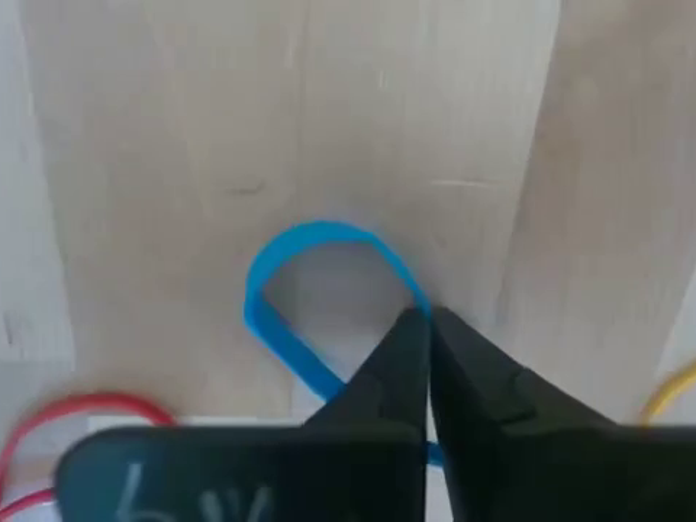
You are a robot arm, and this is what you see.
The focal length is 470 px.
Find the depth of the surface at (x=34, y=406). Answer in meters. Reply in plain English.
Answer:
The range from the camera to the surface at (x=34, y=406) is 0.105 meters.
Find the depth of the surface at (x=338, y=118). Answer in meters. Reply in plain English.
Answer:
The range from the camera to the surface at (x=338, y=118) is 0.087 meters.
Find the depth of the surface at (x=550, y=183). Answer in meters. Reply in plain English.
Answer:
The range from the camera to the surface at (x=550, y=183) is 0.095 meters.
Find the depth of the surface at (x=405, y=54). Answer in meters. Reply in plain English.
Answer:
The range from the camera to the surface at (x=405, y=54) is 0.083 meters.
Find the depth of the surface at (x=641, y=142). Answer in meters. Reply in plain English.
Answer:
The range from the camera to the surface at (x=641, y=142) is 0.093 meters.
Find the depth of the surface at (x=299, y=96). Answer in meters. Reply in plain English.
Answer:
The range from the camera to the surface at (x=299, y=96) is 0.085 meters.
